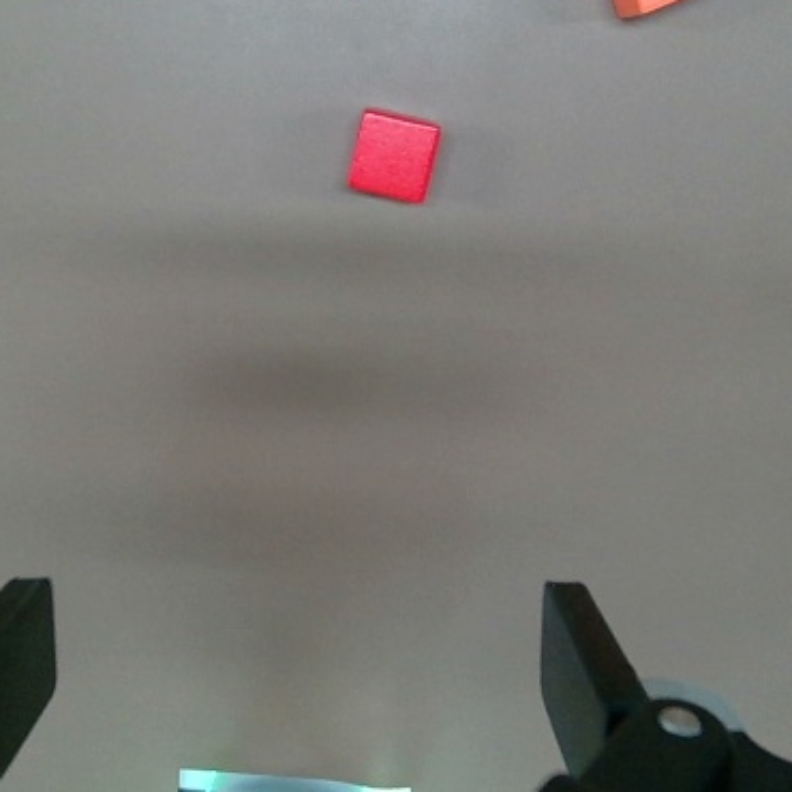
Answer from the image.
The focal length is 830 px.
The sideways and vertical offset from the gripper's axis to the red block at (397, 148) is 3.7 cm right and 11.7 cm up.
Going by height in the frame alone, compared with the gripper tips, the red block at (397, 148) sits higher.
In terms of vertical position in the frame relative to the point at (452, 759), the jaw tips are further up.
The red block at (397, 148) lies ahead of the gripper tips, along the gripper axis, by 36.9 cm.
